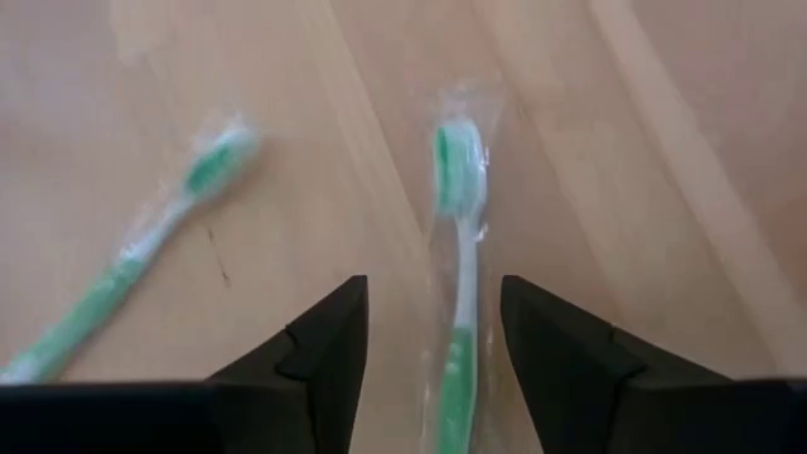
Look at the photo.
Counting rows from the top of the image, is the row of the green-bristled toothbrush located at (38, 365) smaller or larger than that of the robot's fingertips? larger
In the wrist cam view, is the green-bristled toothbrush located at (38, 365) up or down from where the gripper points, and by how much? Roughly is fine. 5cm down
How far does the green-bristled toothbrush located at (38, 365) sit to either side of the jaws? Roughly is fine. 15cm left
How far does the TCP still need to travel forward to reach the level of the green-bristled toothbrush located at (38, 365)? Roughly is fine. 3cm
